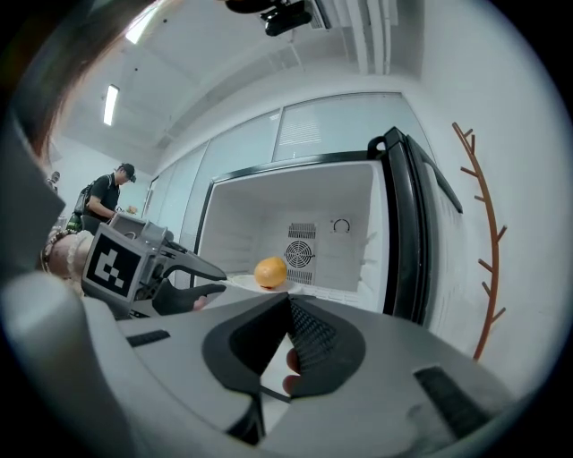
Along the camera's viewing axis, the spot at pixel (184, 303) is 0.14 metres out.
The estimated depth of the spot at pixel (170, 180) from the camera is 1.84 metres.
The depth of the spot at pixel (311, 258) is 0.37 metres.
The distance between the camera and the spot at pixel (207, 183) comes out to 1.22 metres.
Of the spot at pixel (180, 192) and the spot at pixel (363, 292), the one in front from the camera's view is the spot at pixel (363, 292).
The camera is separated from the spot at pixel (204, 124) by 1.76 metres.
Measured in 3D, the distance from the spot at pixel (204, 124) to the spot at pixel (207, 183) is 1.55 metres.
